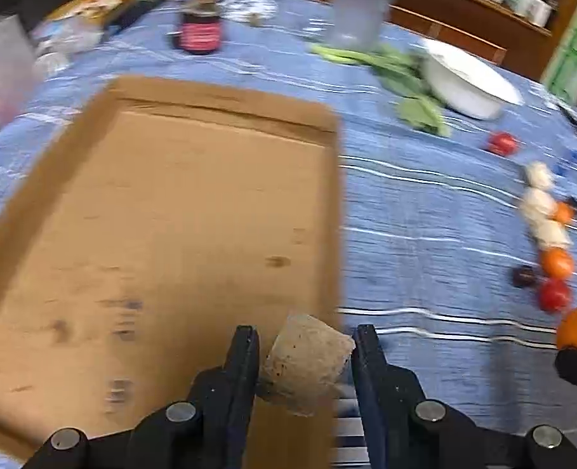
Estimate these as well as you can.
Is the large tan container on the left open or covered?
Open at the top
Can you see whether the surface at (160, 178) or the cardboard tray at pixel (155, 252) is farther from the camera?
the surface at (160, 178)
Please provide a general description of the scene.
A black gripper holds a pale, tan chunk near the edge of a large, shallow tan box. Several small round items in red, orange, white and dark tones lie to the right, on a blue cloth with pale wavy lines. A white bowl, some green leaves and other blurred items are visible in the background.
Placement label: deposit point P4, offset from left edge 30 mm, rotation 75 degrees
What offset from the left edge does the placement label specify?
The placement label specifies an offset of 30 mm from the left edge.
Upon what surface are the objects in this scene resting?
A blue patterned cloth
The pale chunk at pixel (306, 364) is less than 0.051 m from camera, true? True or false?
false
